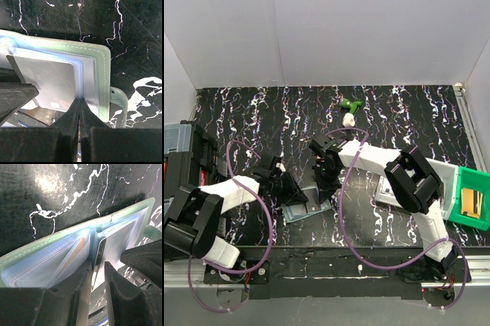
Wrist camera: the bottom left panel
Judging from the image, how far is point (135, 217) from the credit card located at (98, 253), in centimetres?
5.5
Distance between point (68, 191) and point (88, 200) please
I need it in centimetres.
1.8
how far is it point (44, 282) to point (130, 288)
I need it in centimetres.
6.3
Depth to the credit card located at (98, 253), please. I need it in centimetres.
13.0
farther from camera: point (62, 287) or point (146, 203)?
point (146, 203)
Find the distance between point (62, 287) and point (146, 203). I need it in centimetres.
12.0
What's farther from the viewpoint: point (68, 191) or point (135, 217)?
point (135, 217)
